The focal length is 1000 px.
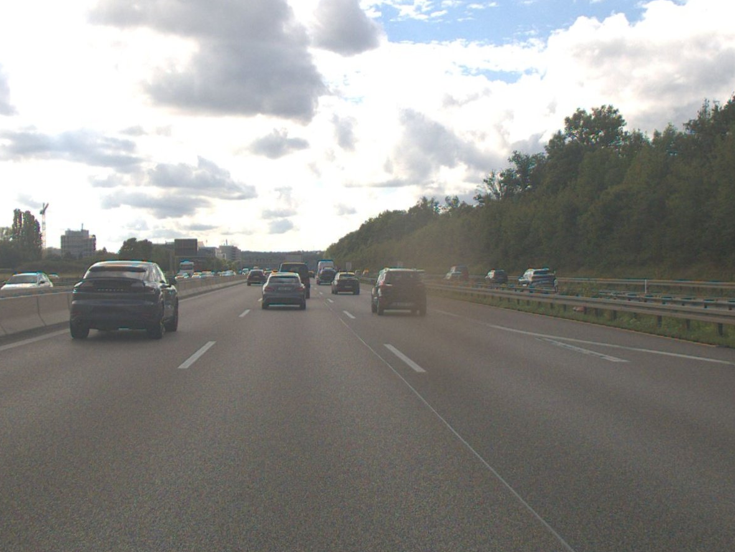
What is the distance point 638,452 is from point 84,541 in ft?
16.7

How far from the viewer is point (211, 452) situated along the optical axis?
838 cm

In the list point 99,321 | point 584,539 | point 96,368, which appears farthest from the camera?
point 99,321

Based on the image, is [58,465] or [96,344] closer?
[58,465]

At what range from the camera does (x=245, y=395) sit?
12182mm

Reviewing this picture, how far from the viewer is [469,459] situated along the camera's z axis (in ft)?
27.2

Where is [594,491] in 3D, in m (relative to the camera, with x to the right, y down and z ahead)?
(1.59, 1.45, 7.19)

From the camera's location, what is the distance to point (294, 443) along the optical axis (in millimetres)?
8888

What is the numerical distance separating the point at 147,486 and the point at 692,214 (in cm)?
6659

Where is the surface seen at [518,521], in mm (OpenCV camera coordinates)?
(932, 1438, 6263)

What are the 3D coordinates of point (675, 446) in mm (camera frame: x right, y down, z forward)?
(2759, 1455, 9171)

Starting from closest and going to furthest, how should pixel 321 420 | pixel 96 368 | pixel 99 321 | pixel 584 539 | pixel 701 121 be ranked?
1. pixel 584 539
2. pixel 321 420
3. pixel 96 368
4. pixel 99 321
5. pixel 701 121

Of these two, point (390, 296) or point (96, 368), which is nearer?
point (96, 368)

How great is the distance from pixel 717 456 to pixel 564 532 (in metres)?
3.23

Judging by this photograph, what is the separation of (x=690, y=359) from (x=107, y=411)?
11834 mm

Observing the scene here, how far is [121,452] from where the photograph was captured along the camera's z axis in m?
8.28

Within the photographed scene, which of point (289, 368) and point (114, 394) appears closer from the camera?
point (114, 394)

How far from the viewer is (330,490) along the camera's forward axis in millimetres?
7010

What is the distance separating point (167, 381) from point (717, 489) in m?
8.18

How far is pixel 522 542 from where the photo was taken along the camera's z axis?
18.9ft

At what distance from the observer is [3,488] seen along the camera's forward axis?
6829 millimetres

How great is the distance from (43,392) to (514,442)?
607cm

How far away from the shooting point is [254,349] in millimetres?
19038
